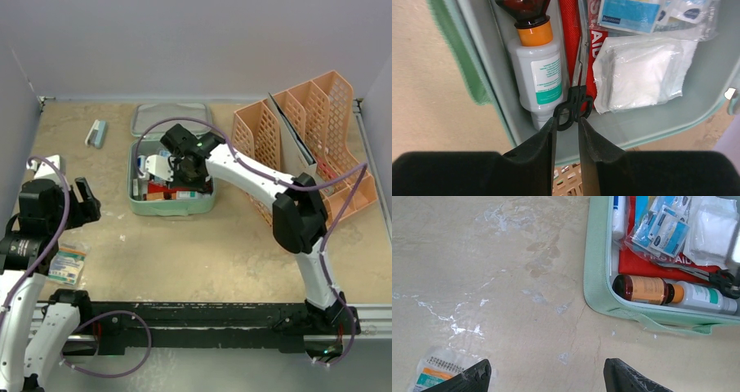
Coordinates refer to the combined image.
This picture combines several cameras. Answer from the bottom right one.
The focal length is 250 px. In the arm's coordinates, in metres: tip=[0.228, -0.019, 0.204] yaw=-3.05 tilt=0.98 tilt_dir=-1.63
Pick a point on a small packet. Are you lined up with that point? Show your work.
Small packet: pixel (436, 374)
Going straight down, the gripper lands at: (525, 358)
Gap right in the picture ≈ -0.110 m
Gap up in the picture ≈ -0.021 m
Picture right, in the arm's axes = (cos(yaw), sin(yaw)) = (cos(-3.05), sin(-3.05)) = (-0.996, -0.091)
Picture up, in the arm's axes = (-sin(yaw), cos(yaw)) = (0.091, -0.996)
Move = gap right · picture right + gap up · picture up = -0.110 · (-0.996, -0.091) + (-0.021) · (0.091, -0.996) = (0.108, 0.031) m
Target = tip + move = (0.228, -0.019) + (0.108, 0.031) = (0.336, 0.012) m
Length of the move = √(0.108² + 0.031²) = 0.112 m
Lined up (within 0.02 m)? 0.112 ≥ 0.02, so no
